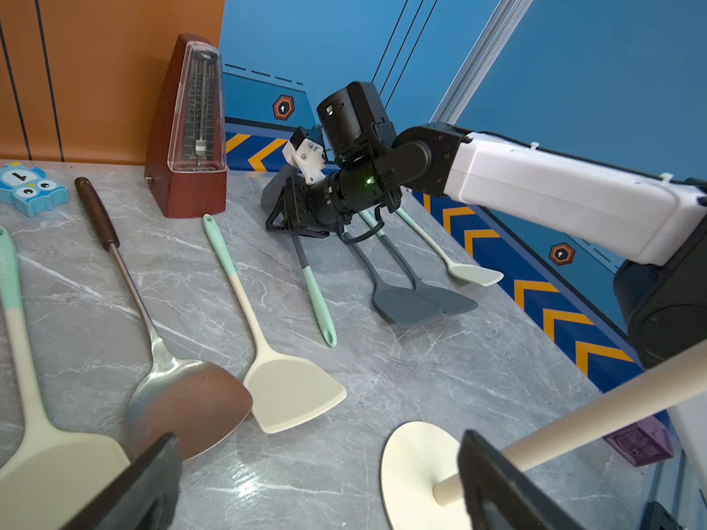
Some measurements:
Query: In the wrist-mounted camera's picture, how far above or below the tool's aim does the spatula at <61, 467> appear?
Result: Down by 12.8 cm
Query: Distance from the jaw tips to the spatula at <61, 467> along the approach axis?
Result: Approximately 7.6 cm
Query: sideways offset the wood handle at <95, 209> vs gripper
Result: Left by 26.9 cm
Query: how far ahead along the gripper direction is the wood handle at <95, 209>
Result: Approximately 30.0 cm
